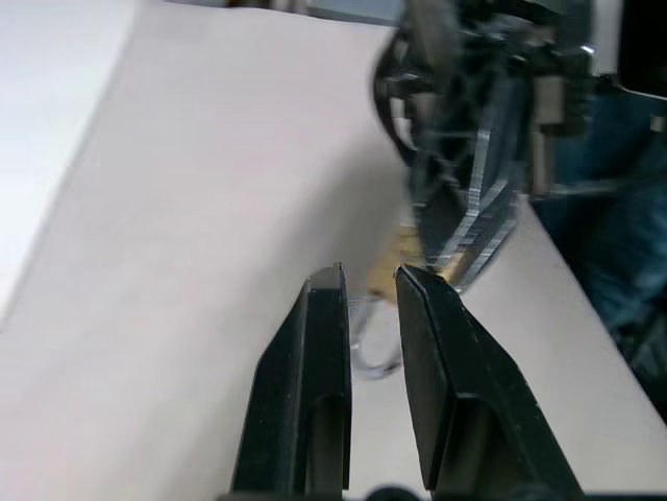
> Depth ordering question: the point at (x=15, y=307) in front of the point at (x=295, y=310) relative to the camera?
no
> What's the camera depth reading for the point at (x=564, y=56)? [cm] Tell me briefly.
11.5cm.
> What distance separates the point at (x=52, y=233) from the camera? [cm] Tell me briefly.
Maybe 24.0cm.
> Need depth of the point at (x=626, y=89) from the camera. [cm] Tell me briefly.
Depth: 13.7cm.
